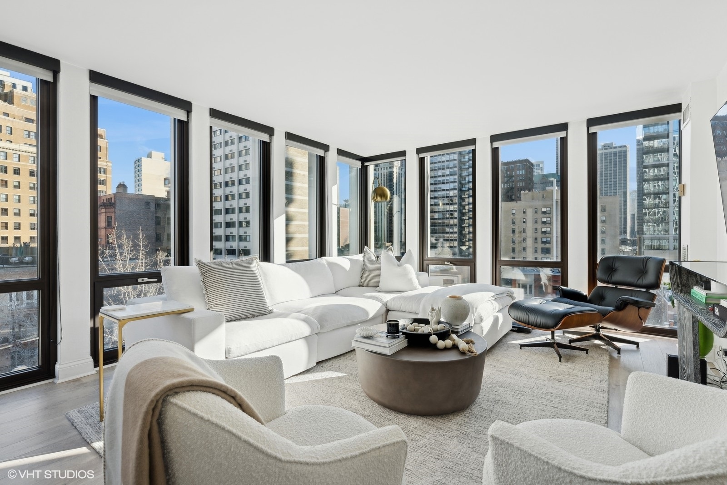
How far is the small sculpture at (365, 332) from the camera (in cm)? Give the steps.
Edges: (355, 331), (378, 331)
Actual span ≈ 14.8 cm
Span in pixels = 378 - 355 = 23 px
Focal length ≈ 320 px
Depth = focal length * actual span / span in pixels = 320 * 14.8 / 23 = 205.9 cm
